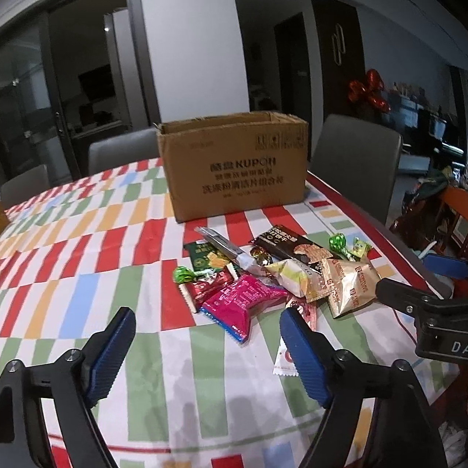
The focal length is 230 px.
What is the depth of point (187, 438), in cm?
13.1
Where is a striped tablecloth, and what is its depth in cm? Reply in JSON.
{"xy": [122, 265], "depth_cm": 30.9}
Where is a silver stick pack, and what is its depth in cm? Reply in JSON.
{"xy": [221, 247], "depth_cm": 27.2}
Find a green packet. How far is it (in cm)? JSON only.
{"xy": [206, 258], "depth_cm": 28.3}
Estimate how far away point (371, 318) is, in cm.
18.7
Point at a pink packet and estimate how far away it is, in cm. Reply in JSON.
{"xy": [240, 302], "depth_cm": 20.5}
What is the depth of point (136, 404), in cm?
15.9
